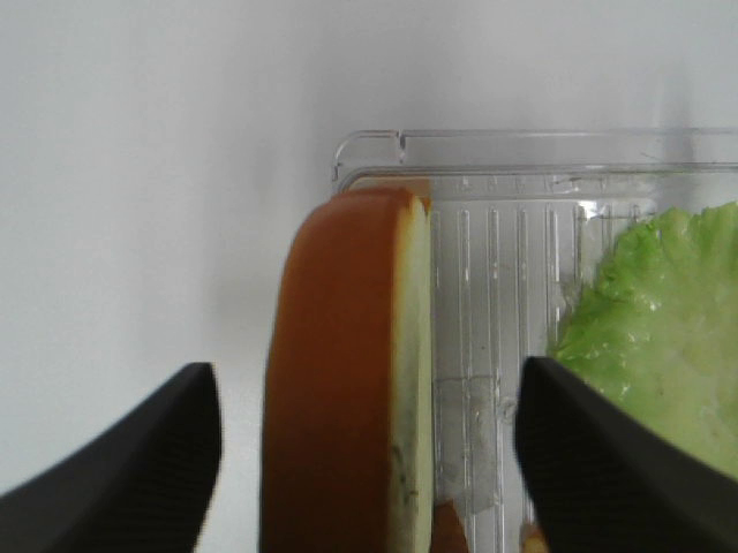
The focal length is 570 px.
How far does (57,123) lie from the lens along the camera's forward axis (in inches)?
7.71

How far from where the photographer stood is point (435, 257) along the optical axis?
0.211 meters

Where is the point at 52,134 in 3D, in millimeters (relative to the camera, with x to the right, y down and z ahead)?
(-107, -40, 196)

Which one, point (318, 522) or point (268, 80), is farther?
point (268, 80)

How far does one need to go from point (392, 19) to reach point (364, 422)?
0.171 meters

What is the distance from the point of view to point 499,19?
212 millimetres

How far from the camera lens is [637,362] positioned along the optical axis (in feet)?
0.668

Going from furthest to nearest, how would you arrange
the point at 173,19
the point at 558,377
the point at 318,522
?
1. the point at 173,19
2. the point at 558,377
3. the point at 318,522

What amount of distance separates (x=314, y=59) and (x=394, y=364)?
15.4 centimetres

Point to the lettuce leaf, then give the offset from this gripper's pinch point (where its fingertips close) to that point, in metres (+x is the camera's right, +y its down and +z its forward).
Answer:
[657, 334], offset (0.103, -0.002, 0.082)

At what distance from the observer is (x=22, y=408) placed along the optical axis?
0.197 meters

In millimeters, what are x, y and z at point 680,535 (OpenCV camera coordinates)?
(35, 32, 64)

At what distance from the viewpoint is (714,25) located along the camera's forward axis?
22.1cm

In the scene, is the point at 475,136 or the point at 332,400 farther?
the point at 475,136

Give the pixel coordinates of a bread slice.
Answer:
(347, 381)

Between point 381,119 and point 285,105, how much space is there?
0.035 meters

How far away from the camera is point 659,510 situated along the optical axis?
0.068 meters

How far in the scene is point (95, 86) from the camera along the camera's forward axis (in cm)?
19.7

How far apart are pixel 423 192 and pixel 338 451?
146 mm
